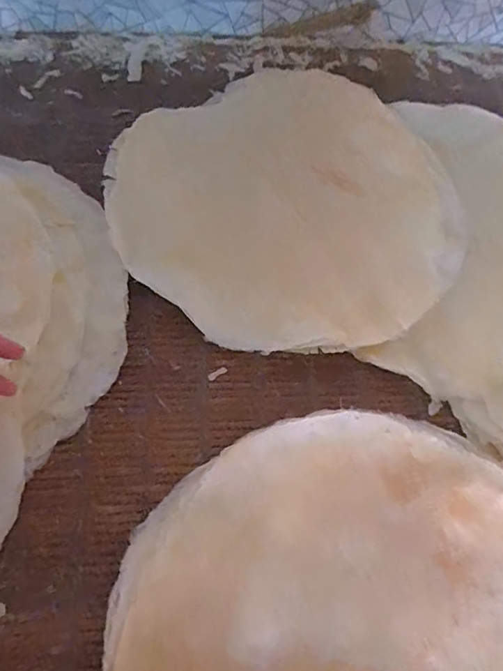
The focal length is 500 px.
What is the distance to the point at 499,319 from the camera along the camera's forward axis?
491mm

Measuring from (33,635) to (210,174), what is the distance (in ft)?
1.41

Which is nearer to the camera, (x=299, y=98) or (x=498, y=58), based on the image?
(x=299, y=98)

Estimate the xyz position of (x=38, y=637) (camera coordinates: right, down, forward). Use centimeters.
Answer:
(-15.2, 21.5, 35.7)

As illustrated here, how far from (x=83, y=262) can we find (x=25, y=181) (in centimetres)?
11.6

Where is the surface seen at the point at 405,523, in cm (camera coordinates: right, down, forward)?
(12.5, 15.2, 40.4)

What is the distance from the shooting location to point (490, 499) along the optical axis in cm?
40.6

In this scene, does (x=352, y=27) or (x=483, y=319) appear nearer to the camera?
(x=483, y=319)

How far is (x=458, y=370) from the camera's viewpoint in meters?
0.47

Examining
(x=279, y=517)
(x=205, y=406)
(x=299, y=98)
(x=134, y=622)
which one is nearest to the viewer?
(x=134, y=622)

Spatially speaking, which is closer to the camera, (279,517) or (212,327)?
(279,517)

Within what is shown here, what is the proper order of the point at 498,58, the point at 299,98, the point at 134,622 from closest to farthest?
the point at 134,622
the point at 299,98
the point at 498,58

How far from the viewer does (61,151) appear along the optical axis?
562mm

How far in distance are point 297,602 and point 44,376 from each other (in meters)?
0.27

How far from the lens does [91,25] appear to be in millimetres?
643

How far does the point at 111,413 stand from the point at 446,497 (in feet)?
0.95

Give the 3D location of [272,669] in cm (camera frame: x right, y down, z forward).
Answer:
(1.5, 23.6, 35.3)

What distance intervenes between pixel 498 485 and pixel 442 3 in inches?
23.18

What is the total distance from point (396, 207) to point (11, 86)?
48.6 centimetres

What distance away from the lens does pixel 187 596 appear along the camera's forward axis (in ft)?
1.19

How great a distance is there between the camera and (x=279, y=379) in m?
0.46

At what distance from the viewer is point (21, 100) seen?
1.973ft

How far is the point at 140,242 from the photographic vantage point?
48.8cm
